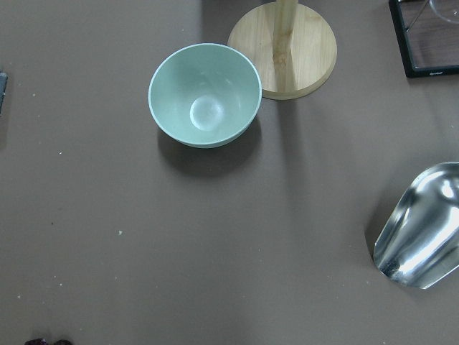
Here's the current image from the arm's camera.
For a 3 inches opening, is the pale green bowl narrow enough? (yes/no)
no
